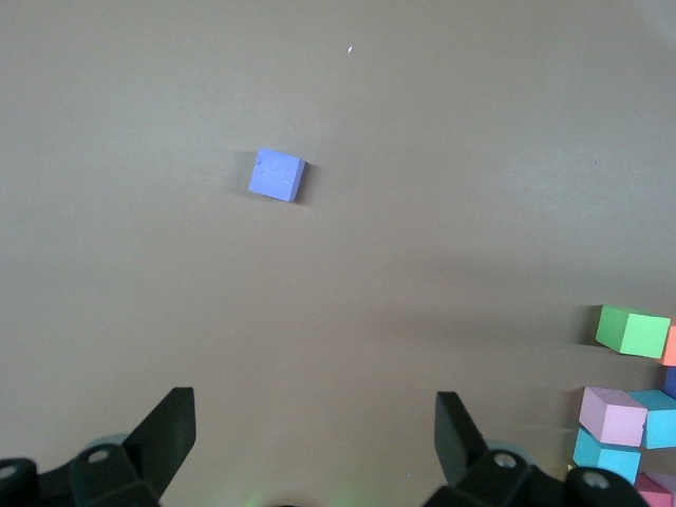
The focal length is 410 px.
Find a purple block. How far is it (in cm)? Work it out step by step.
Position in the image: (611, 414)
Opposite edges: (608, 442), (618, 390)
Span in the image = sqrt((618 - 608)^2 + (442 - 390)^2) = 53 px
Actual span: about 8.3 cm
Distance = focal length * actual span / span in the image = 410 * 8.3 / 53 = 64.2 cm
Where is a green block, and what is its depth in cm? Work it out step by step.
Position in the image: (632, 332)
Opposite edges: (626, 353), (637, 311)
Span in the image = sqrt((637 - 626)^2 + (353 - 311)^2) = 43 px
Actual span: about 6.3 cm
Distance = focal length * actual span / span in the image = 410 * 6.3 / 43 = 60.1 cm
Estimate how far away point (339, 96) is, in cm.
60.2
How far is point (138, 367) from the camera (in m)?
0.67
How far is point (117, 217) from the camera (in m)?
0.64
